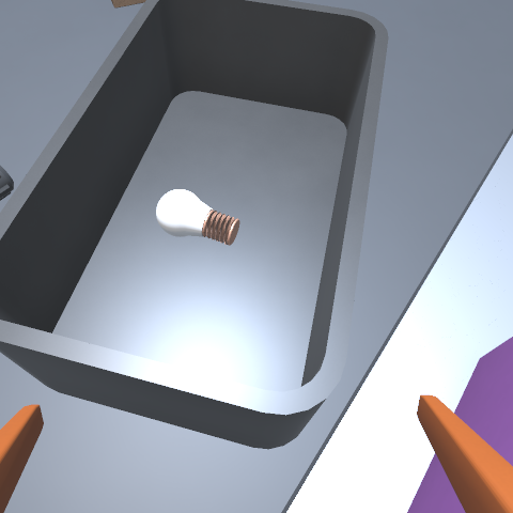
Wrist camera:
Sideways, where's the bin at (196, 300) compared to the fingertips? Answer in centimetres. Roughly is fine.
Seen from the wrist camera, the bin at (196, 300) is offset from the fingertips by 2cm left.
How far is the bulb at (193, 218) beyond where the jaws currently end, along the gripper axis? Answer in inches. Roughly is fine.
Along where the gripper points, the separation between its tips and the bulb at (193, 218) is 6in.
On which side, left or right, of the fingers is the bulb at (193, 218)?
The bulb at (193, 218) is positioned to the gripper's left.
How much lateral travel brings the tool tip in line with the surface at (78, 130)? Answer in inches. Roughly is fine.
The left/right displacement of the surface at (78, 130) relative to the tool tip is 3in left.
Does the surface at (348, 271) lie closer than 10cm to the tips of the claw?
yes
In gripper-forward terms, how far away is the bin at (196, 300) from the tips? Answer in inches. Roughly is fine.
Measured along the approach axis, the fingertips are short of the bin at (196, 300) by 5in.
